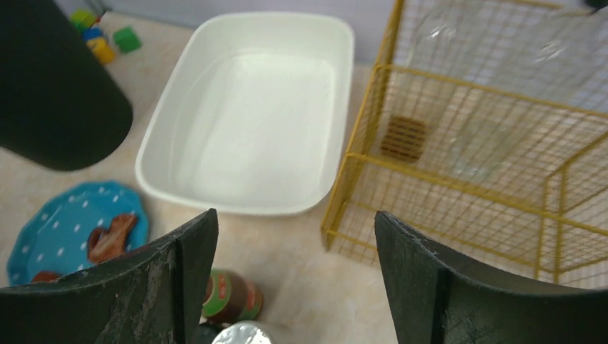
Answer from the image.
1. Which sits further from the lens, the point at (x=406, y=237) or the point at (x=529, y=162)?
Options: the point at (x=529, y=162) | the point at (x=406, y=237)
the point at (x=529, y=162)
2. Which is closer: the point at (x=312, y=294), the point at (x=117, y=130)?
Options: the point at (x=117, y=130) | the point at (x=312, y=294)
the point at (x=312, y=294)
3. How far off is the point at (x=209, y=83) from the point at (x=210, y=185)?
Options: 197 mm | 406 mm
197 mm
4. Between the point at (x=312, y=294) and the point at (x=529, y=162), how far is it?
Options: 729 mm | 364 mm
364 mm
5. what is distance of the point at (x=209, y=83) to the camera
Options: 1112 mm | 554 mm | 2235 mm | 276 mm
554 mm
